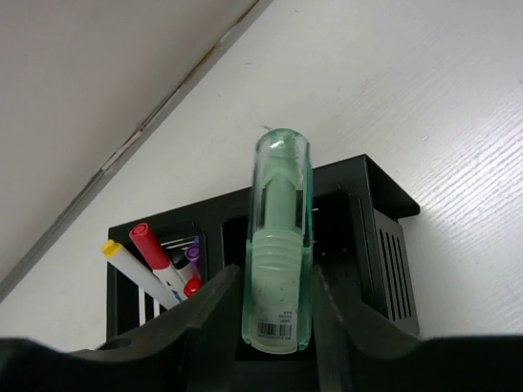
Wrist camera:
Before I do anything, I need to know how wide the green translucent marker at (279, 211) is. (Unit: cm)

roughly 2.4 cm

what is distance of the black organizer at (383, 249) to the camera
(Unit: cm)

roughly 18.2 cm

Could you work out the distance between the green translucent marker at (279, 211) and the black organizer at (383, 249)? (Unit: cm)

roughly 6.7 cm

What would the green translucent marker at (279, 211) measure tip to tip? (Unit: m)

roughly 0.085 m

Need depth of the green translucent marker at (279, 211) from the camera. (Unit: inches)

roughly 5.5 in

